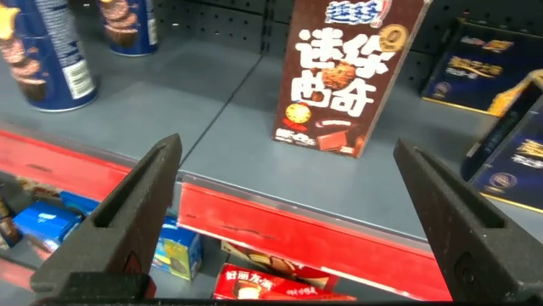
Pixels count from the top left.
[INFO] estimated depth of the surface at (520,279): 0.062 m
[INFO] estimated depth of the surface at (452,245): 0.083 m
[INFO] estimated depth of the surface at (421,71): 0.415 m
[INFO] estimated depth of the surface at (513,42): 0.341 m
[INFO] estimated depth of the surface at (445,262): 0.087 m
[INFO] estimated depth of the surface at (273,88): 0.365 m
